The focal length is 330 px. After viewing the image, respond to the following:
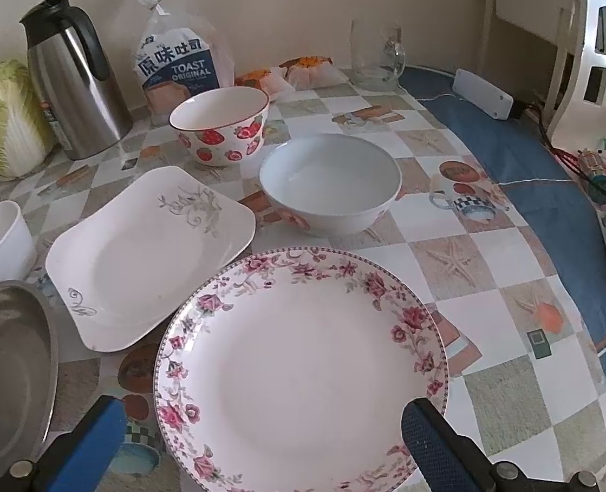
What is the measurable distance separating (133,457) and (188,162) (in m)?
0.324

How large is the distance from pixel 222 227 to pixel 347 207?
4.18 inches

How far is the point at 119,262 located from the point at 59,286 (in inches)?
2.42

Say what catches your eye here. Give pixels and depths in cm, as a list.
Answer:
- square white plate (148, 255): 27.3 cm
- thermos jug (72, 80): 35.1 cm
- floral plate (300, 379): 19.9 cm
- pale round bowl (331, 184): 29.4 cm
- cabbage (4, 118): 32.8 cm
- toast bag (176, 65): 38.9 cm

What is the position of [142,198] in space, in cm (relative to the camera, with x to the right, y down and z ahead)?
(-16.1, -5.3, 31.0)

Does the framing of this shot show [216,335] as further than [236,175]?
No

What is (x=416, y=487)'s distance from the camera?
0.151 metres

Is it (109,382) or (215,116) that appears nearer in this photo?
(109,382)

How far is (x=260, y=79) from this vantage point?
45.3cm

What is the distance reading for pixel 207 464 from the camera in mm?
152

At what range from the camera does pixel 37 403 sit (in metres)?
0.182

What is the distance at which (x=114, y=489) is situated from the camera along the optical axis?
0.478 feet

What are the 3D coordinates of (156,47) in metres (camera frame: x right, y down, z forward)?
(-0.183, -0.281, 0.363)

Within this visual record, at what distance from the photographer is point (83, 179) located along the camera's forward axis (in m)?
0.382

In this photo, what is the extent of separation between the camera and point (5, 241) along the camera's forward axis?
0.232m

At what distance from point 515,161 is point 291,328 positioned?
0.380m

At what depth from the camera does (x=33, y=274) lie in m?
0.277

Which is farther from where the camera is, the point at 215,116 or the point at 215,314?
the point at 215,116
